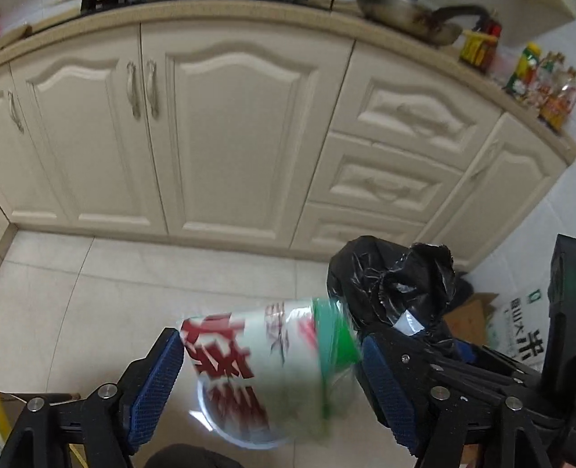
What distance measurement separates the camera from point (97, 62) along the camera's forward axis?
0.397 meters

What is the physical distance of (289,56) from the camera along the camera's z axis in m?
0.440

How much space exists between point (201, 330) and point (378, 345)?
69 mm

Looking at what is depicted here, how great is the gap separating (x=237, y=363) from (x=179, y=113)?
548 millimetres

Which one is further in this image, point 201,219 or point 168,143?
point 201,219

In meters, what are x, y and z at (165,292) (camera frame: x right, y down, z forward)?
(-0.388, 0.183, 0.852)

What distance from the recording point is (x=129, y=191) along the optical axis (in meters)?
0.686

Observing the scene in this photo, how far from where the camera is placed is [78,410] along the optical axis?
0.182ft

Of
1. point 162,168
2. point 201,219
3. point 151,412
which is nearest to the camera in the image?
point 151,412

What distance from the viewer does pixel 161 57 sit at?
42.0 centimetres

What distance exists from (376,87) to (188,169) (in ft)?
1.470

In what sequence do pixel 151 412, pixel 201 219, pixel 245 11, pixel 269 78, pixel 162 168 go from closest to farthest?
pixel 151 412
pixel 245 11
pixel 269 78
pixel 162 168
pixel 201 219

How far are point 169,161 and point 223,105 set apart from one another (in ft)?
0.652

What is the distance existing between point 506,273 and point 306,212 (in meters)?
0.797

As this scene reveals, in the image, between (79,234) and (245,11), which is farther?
(79,234)

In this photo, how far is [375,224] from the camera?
2.636ft

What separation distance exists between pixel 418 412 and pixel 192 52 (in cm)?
55.6

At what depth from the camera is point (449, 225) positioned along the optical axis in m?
0.792

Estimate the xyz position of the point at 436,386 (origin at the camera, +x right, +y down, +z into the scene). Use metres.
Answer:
(0.045, 0.044, 0.069)

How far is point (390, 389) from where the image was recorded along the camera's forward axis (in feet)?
0.250

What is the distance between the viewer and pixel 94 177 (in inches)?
24.95

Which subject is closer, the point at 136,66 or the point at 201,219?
the point at 136,66

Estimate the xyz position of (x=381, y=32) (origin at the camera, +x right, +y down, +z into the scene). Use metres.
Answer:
(0.164, -0.350, 0.392)
